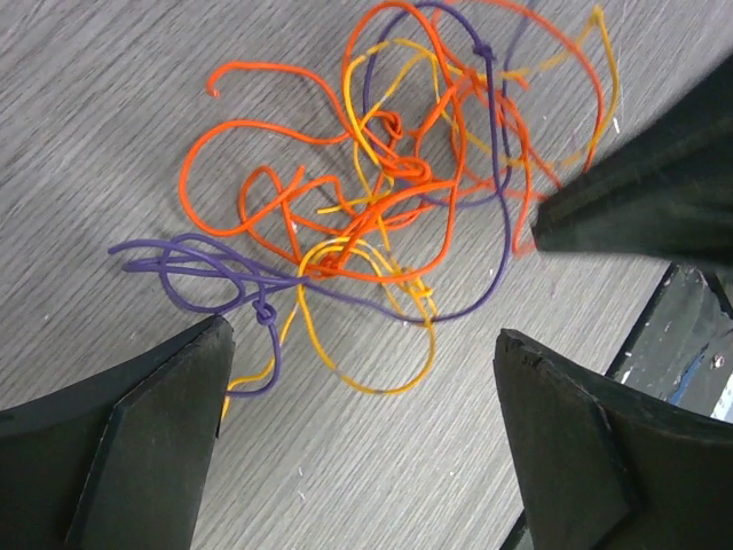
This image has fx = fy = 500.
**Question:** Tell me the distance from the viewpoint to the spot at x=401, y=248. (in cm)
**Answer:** 19.8 centimetres.

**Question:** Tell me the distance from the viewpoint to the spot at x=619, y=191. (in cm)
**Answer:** 12.2 centimetres.

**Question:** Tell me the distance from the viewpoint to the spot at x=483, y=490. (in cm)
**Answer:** 23.6 centimetres.

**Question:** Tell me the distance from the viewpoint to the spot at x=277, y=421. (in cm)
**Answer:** 17.9 centimetres.

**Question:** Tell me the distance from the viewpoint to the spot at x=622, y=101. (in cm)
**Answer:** 25.6 centimetres.

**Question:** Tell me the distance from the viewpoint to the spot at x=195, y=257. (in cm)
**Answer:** 15.9 centimetres.

